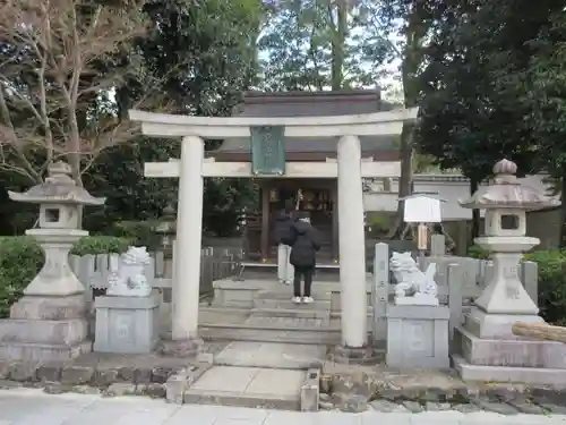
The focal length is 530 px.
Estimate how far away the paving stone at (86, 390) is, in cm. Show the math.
Edges: (72, 389), (100, 390)
Physical size ≈ 31.8 cm
Apparent size = √((100 - 72)² + (390 - 389)²) = 28 px
Distance from the camera = focal length · physical size / apparent size = 530 · 31.8 / 28 = 601.9 cm
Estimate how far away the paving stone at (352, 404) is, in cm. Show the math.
Edges: (340, 402), (367, 404)
Physical size ≈ 28.6 cm
Apparent size = √((367 - 340)² + (404 - 402)²) = 27 px
Distance from the camera = focal length · physical size / apparent size = 530 · 28.6 / 27 = 561.4 cm
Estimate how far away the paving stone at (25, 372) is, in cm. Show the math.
Edges: (10, 371), (35, 371)
Physical size ≈ 30.8 cm
Apparent size = 35 - 10 = 25 px
Distance from the camera = focal length · physical size / apparent size = 530 · 30.8 / 25 = 653.0 cm
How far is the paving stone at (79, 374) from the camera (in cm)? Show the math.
Edges: (61, 373), (92, 375)
Physical size ≈ 36.1 cm
Apparent size = √((92 - 61)² + (375 - 373)²) = 31 px
Distance from the camera = focal length · physical size / apparent size = 530 · 36.1 / 31 = 617.2 cm
